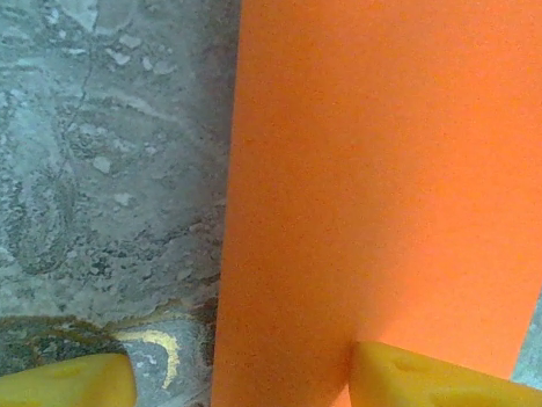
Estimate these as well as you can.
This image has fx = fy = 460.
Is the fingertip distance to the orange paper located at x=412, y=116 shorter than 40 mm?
No

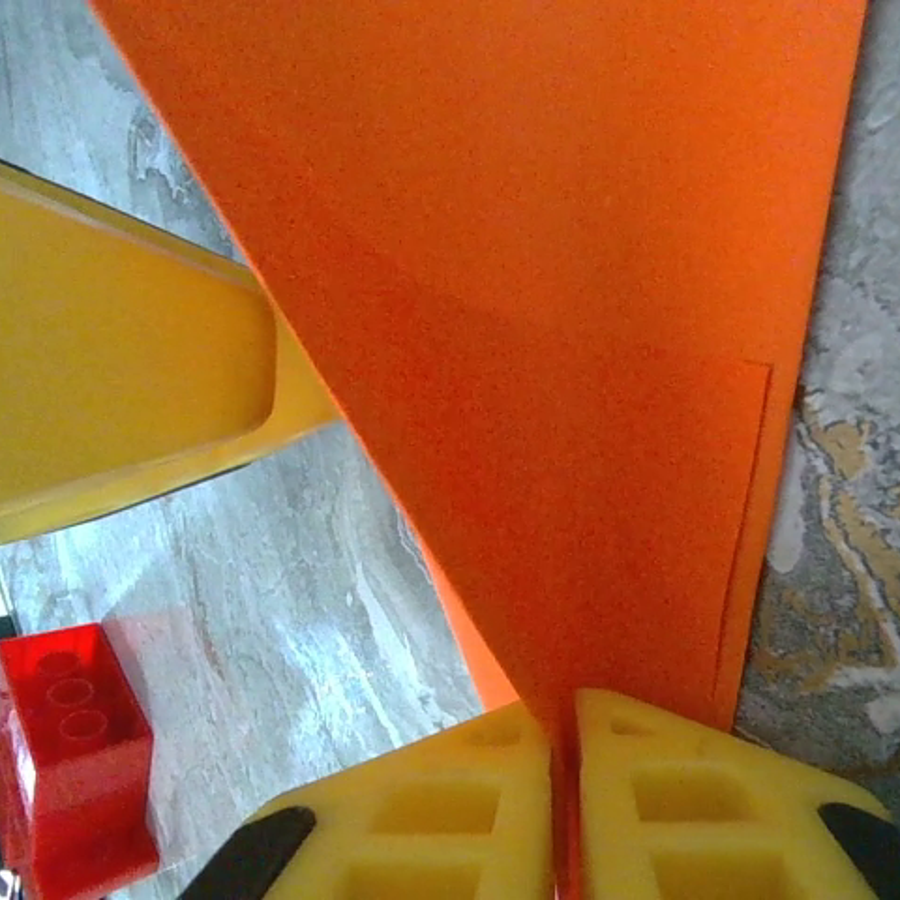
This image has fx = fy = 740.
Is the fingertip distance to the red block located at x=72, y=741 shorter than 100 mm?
No

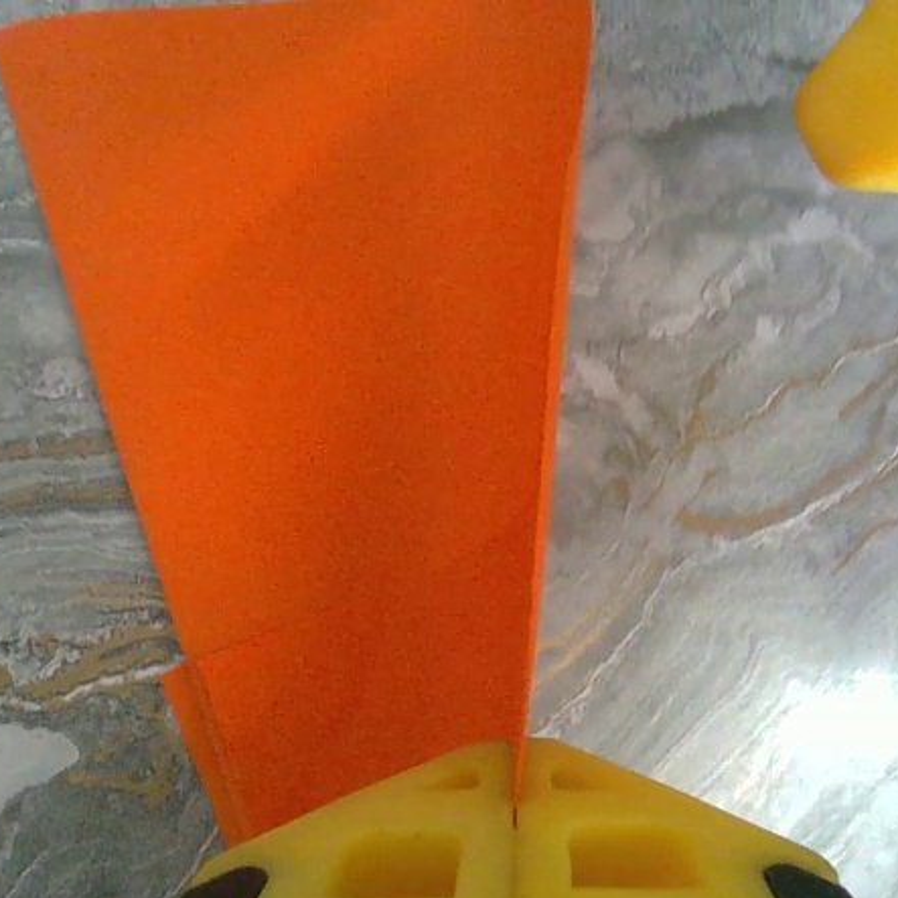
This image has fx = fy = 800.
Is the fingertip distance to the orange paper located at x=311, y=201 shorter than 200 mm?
Yes

